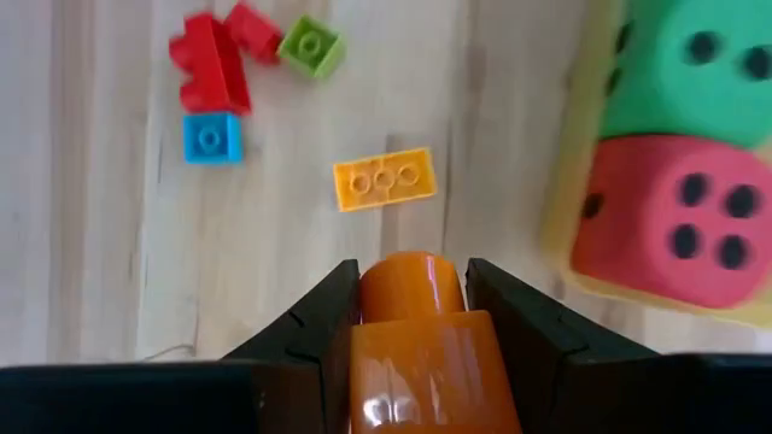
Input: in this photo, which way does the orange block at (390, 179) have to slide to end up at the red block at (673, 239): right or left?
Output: right
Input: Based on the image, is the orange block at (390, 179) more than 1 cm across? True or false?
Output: true
